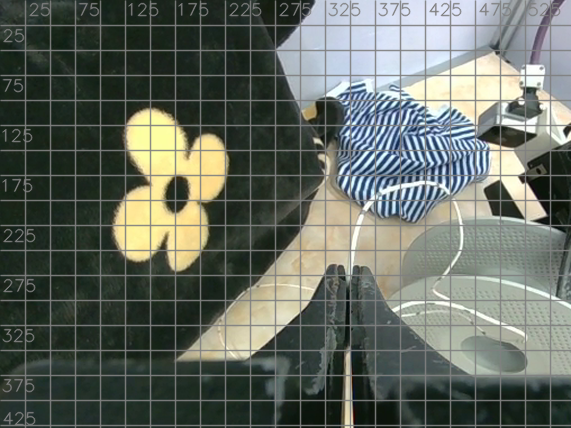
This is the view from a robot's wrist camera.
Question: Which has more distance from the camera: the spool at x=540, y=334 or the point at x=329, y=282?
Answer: The spool at x=540, y=334.

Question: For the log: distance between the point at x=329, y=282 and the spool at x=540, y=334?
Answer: About 26.2 cm.

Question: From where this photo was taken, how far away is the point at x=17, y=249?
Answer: About 26.7 cm.

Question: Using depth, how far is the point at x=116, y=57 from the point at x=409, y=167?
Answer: About 38.2 cm.

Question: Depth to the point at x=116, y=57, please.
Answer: About 31.7 cm.

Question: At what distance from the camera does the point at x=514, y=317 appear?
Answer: About 32.1 cm.

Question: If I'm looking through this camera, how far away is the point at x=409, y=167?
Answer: About 59.4 cm.

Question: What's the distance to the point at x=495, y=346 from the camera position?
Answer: About 35.8 cm.

